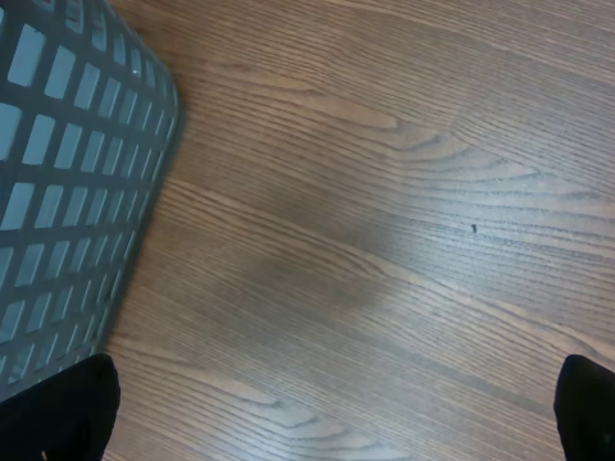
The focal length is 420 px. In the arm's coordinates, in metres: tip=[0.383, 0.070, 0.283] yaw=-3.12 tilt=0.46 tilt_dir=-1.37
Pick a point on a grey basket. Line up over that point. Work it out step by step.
Grey basket: at (50, 110)
Going straight down, the gripper lands at: (355, 266)
Offset right in the image ≈ -0.159 m
Offset up in the image ≈ 0.094 m
Image right, in the arm's axes = (cos(yaw), sin(yaw)) = (cos(-3.12), sin(-3.12)) = (-1.000, -0.022)
Image up, in the arm's axes = (-sin(yaw), cos(yaw)) = (0.022, -1.000)
Move = offset right * image right + offset up * image up = -0.159 * (-1.000, -0.022) + 0.094 * (0.022, -1.000) = (0.161, -0.091) m
Goal = tip + move = (0.383, 0.070) + (0.161, -0.091) = (0.544, -0.021) m
Length of the move = sqrt(0.161^2 + (-0.091)^2) = 0.185 m
Lined up to begin with (within 0.02 m)? 0.185 >= 0.02, so no
